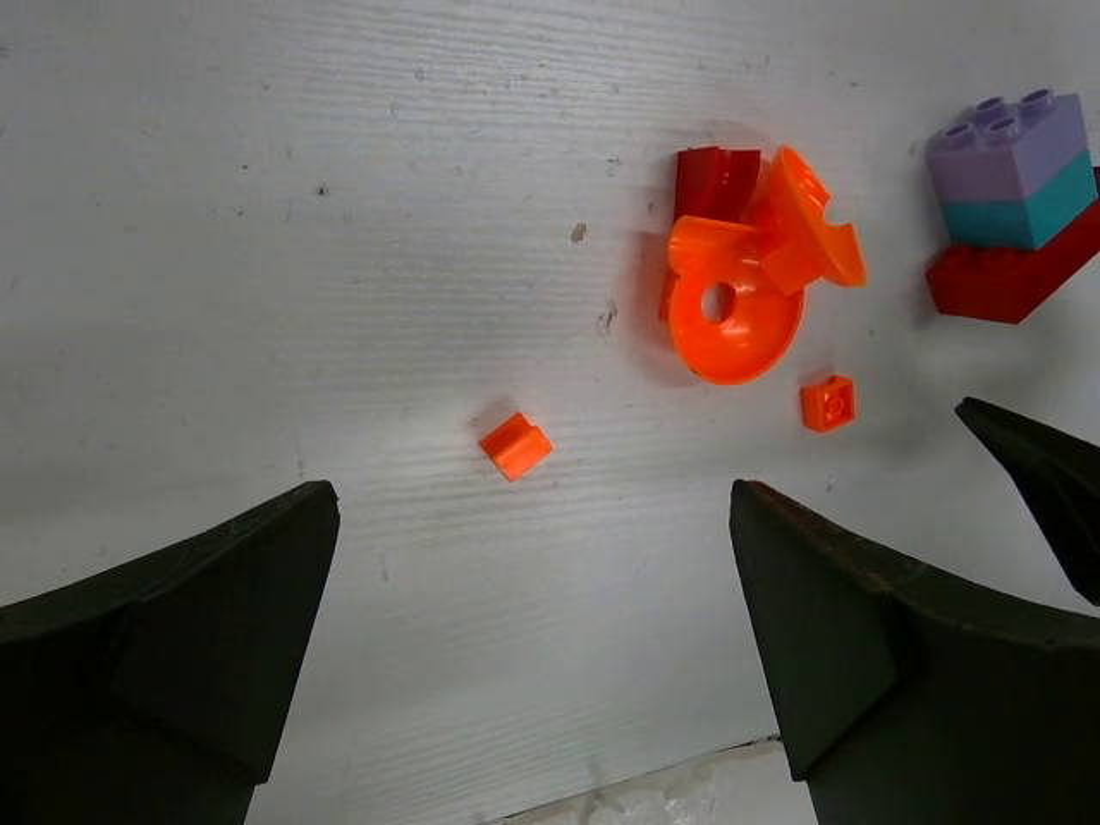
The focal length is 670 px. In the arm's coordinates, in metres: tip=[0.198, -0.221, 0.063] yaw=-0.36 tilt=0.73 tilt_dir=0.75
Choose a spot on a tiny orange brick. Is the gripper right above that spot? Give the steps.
Tiny orange brick: pixel (516, 446)
Spot straight below the gripper: (466, 435)
Gap right in the image ≈ 0.011 m
Gap up in the image ≈ -0.001 m
Image right, in the arm's axes = (cos(yaw), sin(yaw)) = (cos(-0.36), sin(-0.36)) = (0.936, -0.352)
Image up, in the arm's axes = (-sin(yaw), cos(yaw)) = (0.352, 0.936)
Move = gap right × image right + gap up × image up = 0.011 × (0.936, -0.352) + (-0.001) × (0.352, 0.936) = (0.010, -0.005) m
Goal = tip + move = (0.198, -0.221) + (0.010, -0.005) = (0.208, -0.226) m
Length of the move = √(0.010² + (-0.005)²) = 0.011 m
Lined up (within 0.02 m)? 0.011 < 0.02, so yes
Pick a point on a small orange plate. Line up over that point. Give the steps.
Small orange plate: pixel (829, 403)
Spot straight below the gripper: (466, 435)
Gap right in the image ≈ 0.130 m
Gap up in the image ≈ 0.000 m
Image right, in the arm's axes = (cos(yaw), sin(yaw)) = (cos(-0.36), sin(-0.36)) = (0.936, -0.352)
Image up, in the arm's axes = (-sin(yaw), cos(yaw)) = (0.352, 0.936)
Move = gap right × image right + gap up × image up = 0.130 × (0.936, -0.352) + 0.000 × (0.352, 0.936) = (0.122, -0.046) m
Goal = tip + move = (0.198, -0.221) + (0.122, -0.046) = (0.320, -0.267) m
Length of the move = √(0.122² + (-0.046)²) = 0.130 m
Lined up already (within 0.02 m)? 0.130 ≥ 0.02, so no
